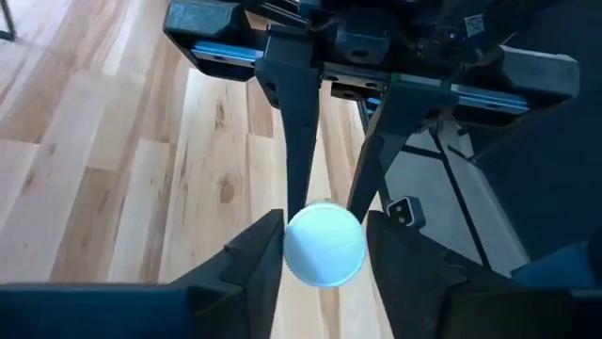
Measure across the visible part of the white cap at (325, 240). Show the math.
True size ≈ 2.7 cm
Edge pixels: (325, 202), (325, 286)
Size in pixels = 286 − 202 = 84 px
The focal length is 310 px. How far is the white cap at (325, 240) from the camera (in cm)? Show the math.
Distance from the camera = focal length × true size ÷ size in pixels = 310 × 2.7 ÷ 84 = 10.0 cm
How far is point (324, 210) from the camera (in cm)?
10.0
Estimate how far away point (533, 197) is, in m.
1.73
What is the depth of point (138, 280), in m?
0.29
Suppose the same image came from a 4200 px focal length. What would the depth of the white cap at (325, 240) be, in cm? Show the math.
Distance from the camera = focal length × true size ÷ size in pixels = 4200 × 2.7 ÷ 84 = 135.0 cm
